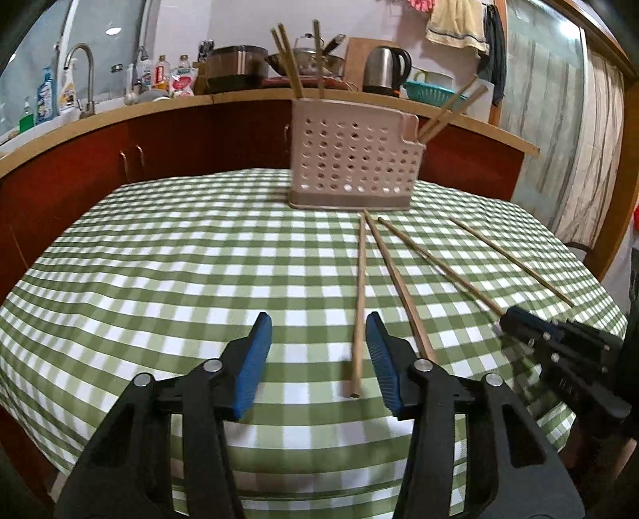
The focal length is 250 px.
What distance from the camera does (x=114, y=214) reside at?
11.51 inches

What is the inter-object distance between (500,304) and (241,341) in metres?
0.236

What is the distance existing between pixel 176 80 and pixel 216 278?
1165 millimetres

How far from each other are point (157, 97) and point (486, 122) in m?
1.309

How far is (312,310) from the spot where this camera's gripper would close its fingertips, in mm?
52

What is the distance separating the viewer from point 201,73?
83.7 cm

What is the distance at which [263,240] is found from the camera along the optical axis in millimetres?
257

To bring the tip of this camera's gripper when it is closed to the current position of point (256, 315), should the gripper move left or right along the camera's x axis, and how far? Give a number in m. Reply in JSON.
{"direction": "left", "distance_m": 0.046}

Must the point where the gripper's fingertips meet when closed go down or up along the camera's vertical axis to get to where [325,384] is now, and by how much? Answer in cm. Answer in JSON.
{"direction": "down", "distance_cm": 4.1}

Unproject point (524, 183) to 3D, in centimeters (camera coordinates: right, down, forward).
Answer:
(131.9, -48.1, 112.9)

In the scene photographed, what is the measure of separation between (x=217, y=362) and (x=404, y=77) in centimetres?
95.8

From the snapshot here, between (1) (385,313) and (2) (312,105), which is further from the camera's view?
(2) (312,105)

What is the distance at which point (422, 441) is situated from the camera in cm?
4.4

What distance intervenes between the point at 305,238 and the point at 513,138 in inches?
27.80

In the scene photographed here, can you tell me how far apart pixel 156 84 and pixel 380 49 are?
991mm

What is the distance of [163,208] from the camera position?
31.0 cm

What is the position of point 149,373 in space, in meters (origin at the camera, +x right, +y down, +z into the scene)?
(-0.111, 0.075, 0.119)

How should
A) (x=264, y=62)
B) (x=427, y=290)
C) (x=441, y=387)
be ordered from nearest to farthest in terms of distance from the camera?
(x=441, y=387) < (x=427, y=290) < (x=264, y=62)

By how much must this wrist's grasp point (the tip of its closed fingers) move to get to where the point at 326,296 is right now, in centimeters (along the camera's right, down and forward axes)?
(0.5, -0.4, 6.6)

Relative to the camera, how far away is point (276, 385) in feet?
0.431

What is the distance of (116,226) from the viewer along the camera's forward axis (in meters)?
0.265

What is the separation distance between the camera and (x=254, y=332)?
0.101 meters

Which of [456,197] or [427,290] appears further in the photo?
[456,197]

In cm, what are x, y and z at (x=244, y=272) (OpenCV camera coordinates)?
(-6.7, 1.3, 21.3)

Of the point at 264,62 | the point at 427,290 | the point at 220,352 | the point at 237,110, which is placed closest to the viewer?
the point at 220,352

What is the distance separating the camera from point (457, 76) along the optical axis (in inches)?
32.22

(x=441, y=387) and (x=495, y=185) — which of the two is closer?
(x=441, y=387)
